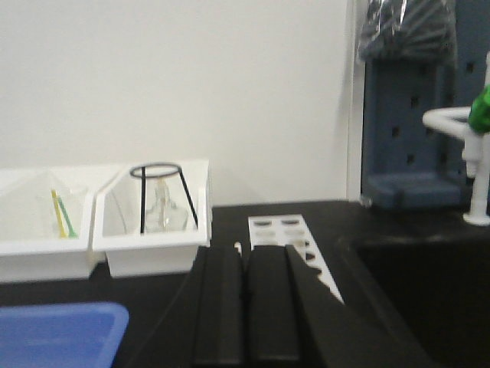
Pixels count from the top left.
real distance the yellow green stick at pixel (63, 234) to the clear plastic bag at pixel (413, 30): 684 mm
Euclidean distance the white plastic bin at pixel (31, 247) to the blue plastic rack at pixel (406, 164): 692 mm
